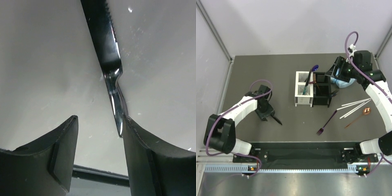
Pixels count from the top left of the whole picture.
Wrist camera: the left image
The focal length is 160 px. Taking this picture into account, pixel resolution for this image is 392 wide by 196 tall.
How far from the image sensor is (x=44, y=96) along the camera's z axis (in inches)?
6.61

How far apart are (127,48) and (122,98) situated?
5.7 centimetres

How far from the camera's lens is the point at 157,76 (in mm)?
165

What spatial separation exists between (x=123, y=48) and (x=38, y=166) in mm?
118

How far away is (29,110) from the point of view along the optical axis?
0.18 metres

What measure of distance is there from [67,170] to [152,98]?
0.12 meters

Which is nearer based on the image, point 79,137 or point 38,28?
point 38,28

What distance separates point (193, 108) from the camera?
0.665 feet

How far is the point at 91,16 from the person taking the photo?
123 mm

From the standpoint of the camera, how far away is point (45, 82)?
15.7cm

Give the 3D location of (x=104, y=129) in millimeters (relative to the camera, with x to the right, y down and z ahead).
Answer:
(9, 42, 213)

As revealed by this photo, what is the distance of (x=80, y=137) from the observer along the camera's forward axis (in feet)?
0.72

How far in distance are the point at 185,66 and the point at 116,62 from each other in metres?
0.07

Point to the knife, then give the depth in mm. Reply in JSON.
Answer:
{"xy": [108, 61], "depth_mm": 149}

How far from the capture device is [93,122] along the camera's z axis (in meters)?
0.20

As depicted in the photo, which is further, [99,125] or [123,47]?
[99,125]

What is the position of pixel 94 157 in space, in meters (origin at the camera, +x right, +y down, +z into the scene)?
(-0.005, 0.096, 0.257)

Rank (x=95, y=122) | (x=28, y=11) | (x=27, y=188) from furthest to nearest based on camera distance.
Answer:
(x=95, y=122), (x=28, y=11), (x=27, y=188)
